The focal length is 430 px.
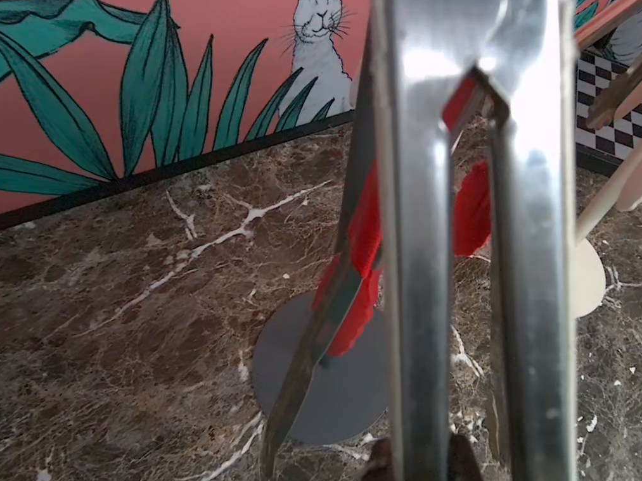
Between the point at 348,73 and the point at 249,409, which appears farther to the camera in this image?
the point at 348,73

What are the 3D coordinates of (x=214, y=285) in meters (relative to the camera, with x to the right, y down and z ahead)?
(-0.102, 0.041, 0.472)

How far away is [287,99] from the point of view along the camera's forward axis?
58.6 cm

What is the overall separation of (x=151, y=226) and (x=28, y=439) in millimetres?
197

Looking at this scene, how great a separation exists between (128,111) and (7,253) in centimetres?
16.9

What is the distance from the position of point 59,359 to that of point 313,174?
29.9 cm

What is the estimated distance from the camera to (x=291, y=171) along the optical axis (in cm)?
55.5

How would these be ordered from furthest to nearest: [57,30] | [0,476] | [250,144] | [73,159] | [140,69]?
[250,144]
[73,159]
[140,69]
[57,30]
[0,476]

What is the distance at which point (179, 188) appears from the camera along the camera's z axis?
0.53 m

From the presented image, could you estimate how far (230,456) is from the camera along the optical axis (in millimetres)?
390

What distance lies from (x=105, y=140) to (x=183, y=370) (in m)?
0.26

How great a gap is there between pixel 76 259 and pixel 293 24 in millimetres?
326

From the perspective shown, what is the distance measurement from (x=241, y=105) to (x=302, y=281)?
0.23 metres

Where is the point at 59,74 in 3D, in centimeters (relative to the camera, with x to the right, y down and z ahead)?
(-23.4, -14.6, 44.8)

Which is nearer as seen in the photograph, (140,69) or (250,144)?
(140,69)

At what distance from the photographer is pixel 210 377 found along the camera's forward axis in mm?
424

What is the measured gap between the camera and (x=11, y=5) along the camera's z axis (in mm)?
393

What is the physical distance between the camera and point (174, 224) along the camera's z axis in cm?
50.8

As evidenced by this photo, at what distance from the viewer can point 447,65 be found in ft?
0.17

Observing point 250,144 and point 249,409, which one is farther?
point 250,144

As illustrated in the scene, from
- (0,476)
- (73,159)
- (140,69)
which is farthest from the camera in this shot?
(73,159)

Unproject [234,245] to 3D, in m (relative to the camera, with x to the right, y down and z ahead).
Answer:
(-0.088, 0.004, 0.496)

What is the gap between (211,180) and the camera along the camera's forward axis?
0.54 m
